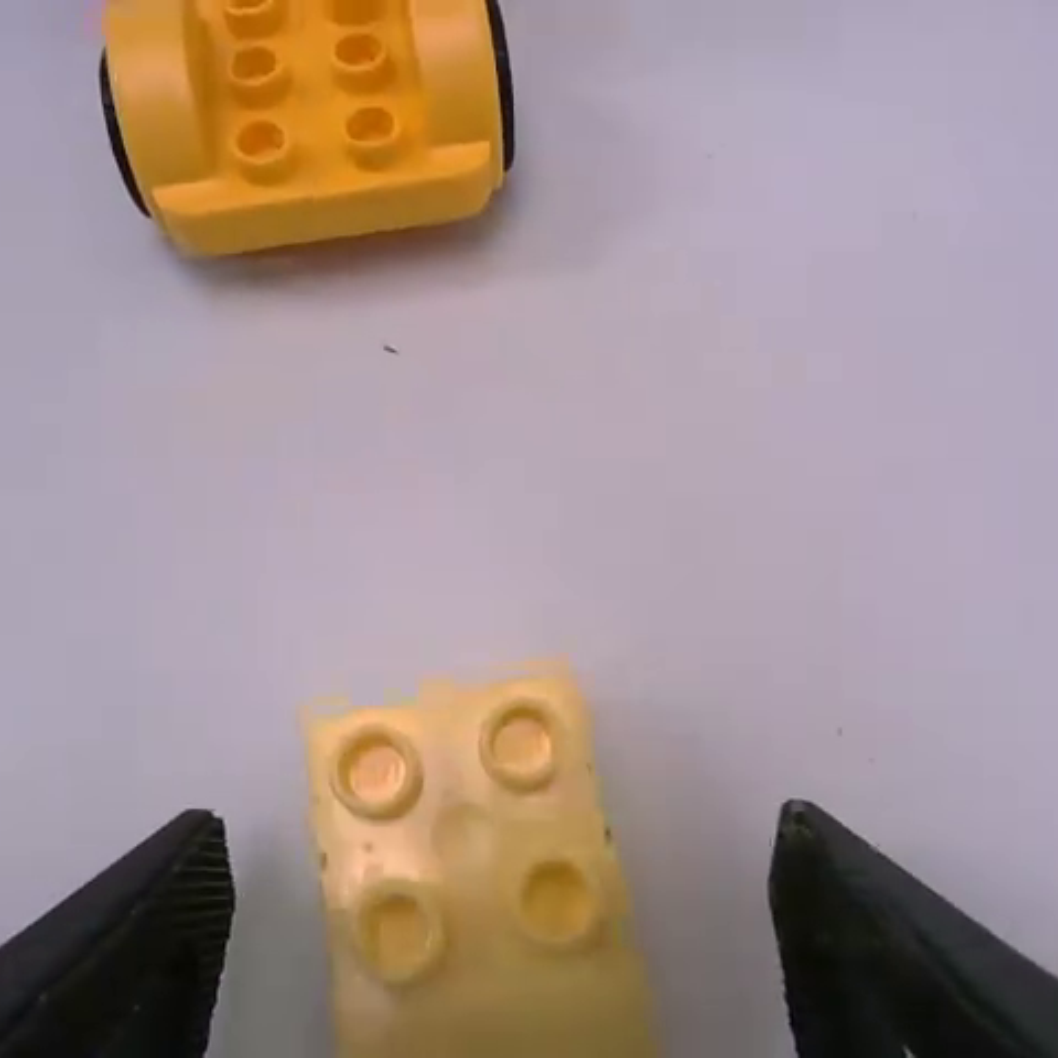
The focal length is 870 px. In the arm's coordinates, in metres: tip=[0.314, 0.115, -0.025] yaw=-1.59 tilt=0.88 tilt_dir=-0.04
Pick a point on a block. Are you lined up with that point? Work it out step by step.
Block: pixel (477, 904)
Spot straight below the gripper: (498, 856)
Error right in the picture ≈ -0.002 m
Error up in the picture ≈ -0.005 m
Picture right, in the arm's axes = (cos(yaw), sin(yaw)) = (cos(-1.59), sin(-1.59)) = (-0.019, -1.000)
Picture up, in the arm's axes = (-sin(yaw), cos(yaw)) = (1.000, -0.019)
Move = error right × picture right + error up × picture up = -0.002 × (-0.019, -1.000) + (-0.005) × (1.000, -0.019) = (-0.005, 0.002) m
Target = tip + move = (0.314, 0.115) + (-0.005, 0.002) = (0.309, 0.117) m
Distance to move = √((-0.005)² + 0.002²) = 0.005 m
Lined up (within 0.02 m)? 0.005 < 0.02, so yes
